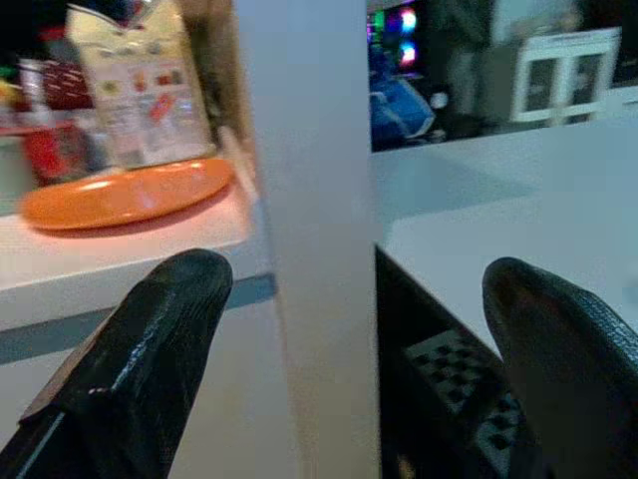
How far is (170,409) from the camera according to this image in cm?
6.8

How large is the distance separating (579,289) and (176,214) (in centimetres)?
39.2

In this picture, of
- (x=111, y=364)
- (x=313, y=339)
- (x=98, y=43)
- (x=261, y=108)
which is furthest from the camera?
(x=98, y=43)

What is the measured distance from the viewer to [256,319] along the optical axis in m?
0.38

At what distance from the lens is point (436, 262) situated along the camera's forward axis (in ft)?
1.44

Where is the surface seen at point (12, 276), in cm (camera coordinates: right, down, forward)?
(-24.9, 3.0, 31.8)

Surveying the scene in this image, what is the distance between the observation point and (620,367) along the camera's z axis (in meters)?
0.06

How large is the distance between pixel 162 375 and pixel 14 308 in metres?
0.33

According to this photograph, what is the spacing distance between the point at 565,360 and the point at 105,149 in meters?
0.71

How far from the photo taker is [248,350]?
395 millimetres

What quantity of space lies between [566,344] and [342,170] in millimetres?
281

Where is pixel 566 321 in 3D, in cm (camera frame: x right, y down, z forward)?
(4.3, 1.5, 7.1)

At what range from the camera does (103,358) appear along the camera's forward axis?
6.0 cm

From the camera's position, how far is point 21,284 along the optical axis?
304 millimetres

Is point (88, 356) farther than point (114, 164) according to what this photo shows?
No

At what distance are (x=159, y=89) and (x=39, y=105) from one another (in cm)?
20.6

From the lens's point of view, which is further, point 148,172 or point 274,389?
point 148,172

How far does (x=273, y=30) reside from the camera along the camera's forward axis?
0.29 meters

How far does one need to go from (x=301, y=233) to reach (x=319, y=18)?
6.61 inches

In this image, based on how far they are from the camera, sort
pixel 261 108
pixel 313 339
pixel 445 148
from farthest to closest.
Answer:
pixel 445 148 > pixel 313 339 > pixel 261 108

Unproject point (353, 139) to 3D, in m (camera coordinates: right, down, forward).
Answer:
(0.024, -0.082, 0.332)

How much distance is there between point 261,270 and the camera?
356mm
